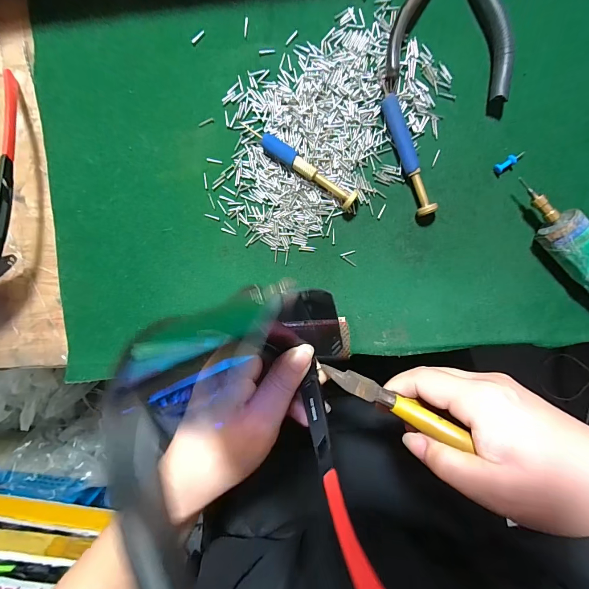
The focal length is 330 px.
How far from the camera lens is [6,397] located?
0.739 meters

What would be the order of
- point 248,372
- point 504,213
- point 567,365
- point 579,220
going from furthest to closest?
point 567,365, point 504,213, point 579,220, point 248,372

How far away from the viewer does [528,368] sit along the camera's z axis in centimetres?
112.5

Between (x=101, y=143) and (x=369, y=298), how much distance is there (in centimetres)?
23.7

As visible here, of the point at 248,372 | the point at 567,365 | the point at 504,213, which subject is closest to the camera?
the point at 248,372

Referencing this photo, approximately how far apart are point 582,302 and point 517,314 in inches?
1.92

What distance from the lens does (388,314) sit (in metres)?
0.260

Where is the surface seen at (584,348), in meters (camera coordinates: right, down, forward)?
(0.912, 0.170, 1.048)

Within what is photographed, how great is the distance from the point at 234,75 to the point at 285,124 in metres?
0.052

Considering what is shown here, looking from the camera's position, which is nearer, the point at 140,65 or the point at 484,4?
the point at 484,4

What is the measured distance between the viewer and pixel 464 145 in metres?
0.245

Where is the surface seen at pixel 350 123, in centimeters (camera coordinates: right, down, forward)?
(4.1, -12.4, 24.2)

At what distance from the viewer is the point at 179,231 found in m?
0.261

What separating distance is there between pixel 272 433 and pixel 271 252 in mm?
132

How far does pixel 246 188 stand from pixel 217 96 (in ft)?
0.230

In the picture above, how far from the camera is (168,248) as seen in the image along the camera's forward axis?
26.2 cm

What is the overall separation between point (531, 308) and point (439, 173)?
4.96 inches

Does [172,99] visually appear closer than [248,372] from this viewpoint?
No

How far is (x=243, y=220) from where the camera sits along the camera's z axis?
25.4cm

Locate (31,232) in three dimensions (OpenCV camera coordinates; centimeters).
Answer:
(-20.7, -4.9, 26.3)

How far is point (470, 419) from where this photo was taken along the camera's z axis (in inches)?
6.73

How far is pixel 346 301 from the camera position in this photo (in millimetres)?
260

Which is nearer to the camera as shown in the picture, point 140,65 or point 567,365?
point 140,65
